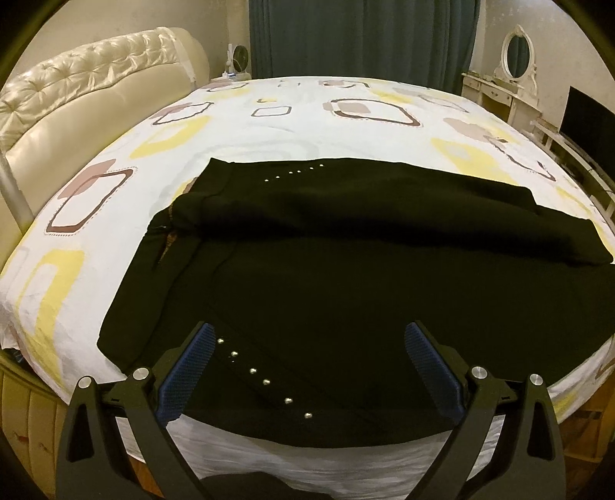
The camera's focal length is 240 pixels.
<question>Pixel (x=468, y=119) or pixel (x=206, y=73), farther from camera?</question>
<answer>Pixel (x=206, y=73).</answer>
<question>Depth-wise, which is further back, pixel (x=397, y=108) or pixel (x=256, y=342)?</question>
<answer>Pixel (x=397, y=108).</answer>
<question>Need the closer of pixel (x=211, y=113) and pixel (x=376, y=273) to the camera.</question>
<answer>Pixel (x=376, y=273).</answer>
